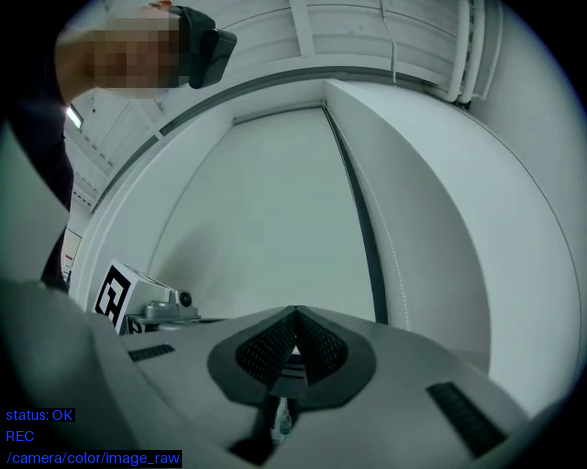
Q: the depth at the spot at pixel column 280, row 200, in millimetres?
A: 425
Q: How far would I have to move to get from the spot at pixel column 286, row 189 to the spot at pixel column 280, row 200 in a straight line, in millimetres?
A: 53
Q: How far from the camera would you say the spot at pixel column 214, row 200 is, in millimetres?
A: 483
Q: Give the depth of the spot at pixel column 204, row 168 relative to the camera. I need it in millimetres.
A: 636
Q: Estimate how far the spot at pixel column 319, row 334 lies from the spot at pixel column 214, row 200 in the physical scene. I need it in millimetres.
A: 553
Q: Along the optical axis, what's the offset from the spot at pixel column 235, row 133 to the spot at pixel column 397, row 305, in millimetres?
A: -592
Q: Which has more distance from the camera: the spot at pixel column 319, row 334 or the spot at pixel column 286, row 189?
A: spot at pixel column 286, row 189
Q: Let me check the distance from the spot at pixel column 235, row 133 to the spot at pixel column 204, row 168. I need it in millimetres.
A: 400
